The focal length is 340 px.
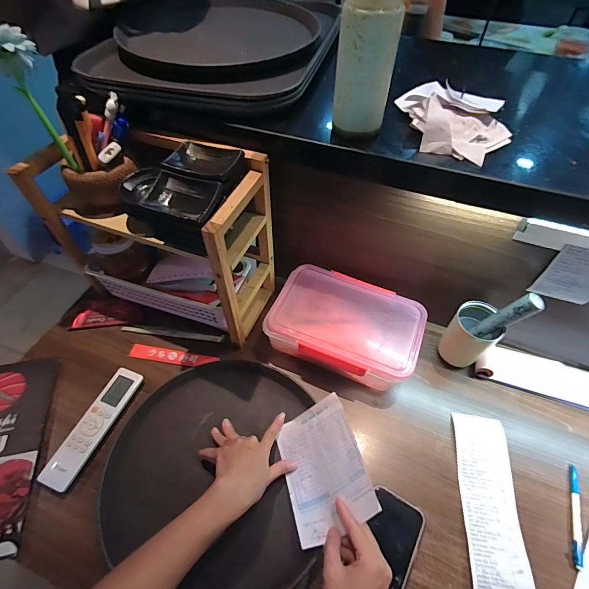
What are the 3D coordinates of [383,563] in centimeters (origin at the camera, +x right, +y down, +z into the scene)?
(9.9, 29.8, 37.7)

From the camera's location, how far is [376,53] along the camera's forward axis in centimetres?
37.3

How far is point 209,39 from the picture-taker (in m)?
0.663

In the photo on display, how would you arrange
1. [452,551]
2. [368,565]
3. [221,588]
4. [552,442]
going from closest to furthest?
[368,565], [221,588], [452,551], [552,442]

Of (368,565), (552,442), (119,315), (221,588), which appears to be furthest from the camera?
(119,315)

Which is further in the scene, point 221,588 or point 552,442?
point 552,442

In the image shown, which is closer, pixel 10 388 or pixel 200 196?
pixel 200 196

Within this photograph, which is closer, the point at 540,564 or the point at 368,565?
the point at 368,565

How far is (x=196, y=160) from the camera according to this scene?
488 mm

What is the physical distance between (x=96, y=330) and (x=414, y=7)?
1009 mm

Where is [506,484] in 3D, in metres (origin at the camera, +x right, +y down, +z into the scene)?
(0.322, 0.289, 0.517)

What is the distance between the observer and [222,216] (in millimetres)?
435

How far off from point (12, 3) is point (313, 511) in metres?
0.958

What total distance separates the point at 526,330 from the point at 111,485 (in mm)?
813

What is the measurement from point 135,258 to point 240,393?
31.4 cm

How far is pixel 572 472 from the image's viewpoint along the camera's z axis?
529 mm

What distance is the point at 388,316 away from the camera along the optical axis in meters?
0.596

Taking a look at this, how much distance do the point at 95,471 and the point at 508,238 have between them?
713 millimetres

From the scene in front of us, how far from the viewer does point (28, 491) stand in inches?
19.54

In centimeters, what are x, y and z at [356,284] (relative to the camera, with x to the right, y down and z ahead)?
(11.6, -1.9, 64.1)

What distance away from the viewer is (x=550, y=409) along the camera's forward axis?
0.584 metres

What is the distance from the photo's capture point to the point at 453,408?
58.8cm

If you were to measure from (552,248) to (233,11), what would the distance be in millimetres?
704
